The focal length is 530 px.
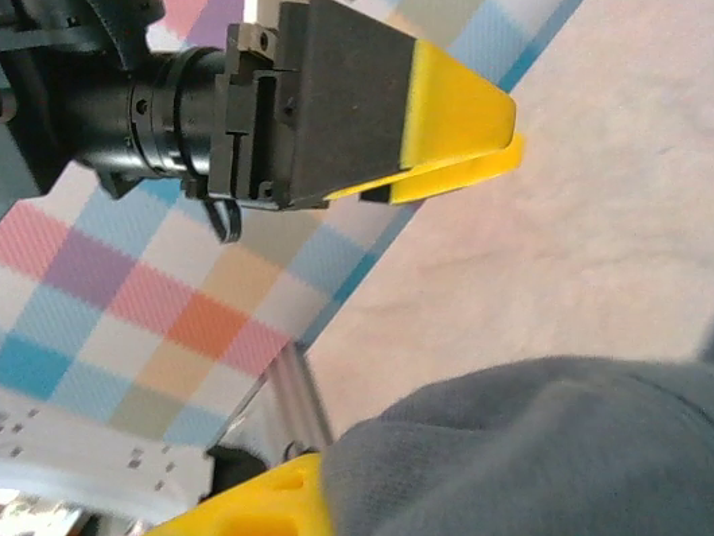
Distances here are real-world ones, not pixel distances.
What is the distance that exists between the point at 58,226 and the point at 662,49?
0.66 meters

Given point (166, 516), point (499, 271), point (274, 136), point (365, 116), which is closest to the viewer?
point (365, 116)

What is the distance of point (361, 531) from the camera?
0.07 metres

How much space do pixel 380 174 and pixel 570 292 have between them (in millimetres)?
336

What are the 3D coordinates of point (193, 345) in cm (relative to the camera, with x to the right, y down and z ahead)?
(-23.3, 11.0, 74.0)

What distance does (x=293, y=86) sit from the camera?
0.524 ft

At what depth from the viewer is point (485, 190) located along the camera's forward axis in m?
0.60

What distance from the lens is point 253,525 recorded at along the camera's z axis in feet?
0.23

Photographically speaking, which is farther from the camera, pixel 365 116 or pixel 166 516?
pixel 166 516

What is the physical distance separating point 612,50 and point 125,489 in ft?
1.99

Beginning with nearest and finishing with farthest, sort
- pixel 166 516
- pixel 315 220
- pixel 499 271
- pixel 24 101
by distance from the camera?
pixel 24 101 < pixel 166 516 < pixel 499 271 < pixel 315 220

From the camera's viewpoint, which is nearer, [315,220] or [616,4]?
[616,4]

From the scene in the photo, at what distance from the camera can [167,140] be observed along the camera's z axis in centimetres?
21.5

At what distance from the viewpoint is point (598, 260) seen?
0.43 metres

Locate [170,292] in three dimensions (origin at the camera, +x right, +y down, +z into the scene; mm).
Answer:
(-249, 33, 695)

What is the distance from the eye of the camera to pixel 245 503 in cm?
7.2

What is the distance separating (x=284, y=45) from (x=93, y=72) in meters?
0.11

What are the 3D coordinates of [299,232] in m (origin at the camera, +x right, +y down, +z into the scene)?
(-0.078, -0.048, 0.717)

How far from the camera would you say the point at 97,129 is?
0.744ft

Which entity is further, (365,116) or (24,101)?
(24,101)

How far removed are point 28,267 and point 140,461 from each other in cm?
34.0

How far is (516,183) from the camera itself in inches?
22.11

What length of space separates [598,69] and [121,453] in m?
0.57
